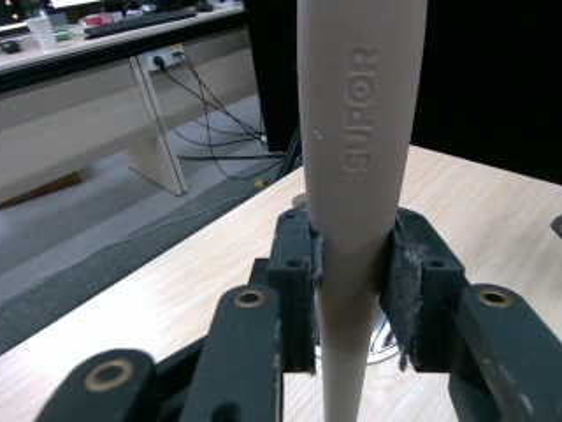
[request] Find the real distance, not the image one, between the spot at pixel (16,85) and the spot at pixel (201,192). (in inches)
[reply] Around 39.3 in, point to point.
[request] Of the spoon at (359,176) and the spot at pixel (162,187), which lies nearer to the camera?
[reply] The spoon at (359,176) is closest.
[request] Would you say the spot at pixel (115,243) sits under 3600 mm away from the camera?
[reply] Yes.
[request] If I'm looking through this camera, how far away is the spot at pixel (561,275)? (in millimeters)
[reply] I'd estimate 418 mm.
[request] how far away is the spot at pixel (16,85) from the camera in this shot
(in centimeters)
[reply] About 94.7 cm from the camera.
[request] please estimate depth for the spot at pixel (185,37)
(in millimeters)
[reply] 1162 mm.
